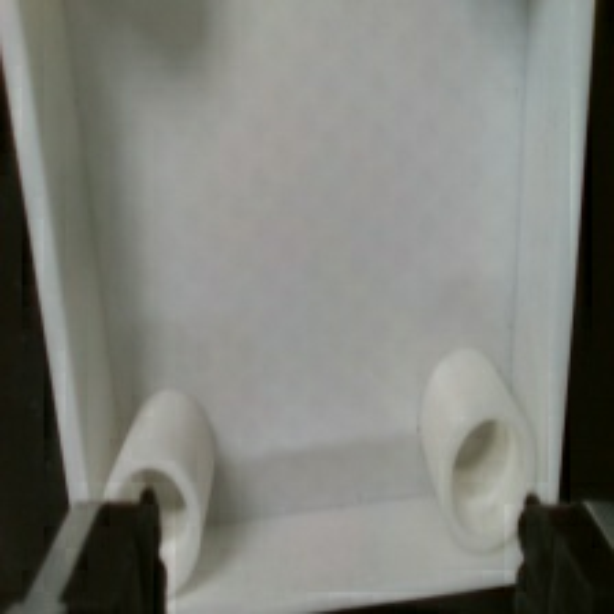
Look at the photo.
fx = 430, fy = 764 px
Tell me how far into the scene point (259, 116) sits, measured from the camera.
roughly 5.8 in
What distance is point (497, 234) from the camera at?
roughly 6.3 in
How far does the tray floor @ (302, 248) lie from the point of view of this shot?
roughly 6.1 in
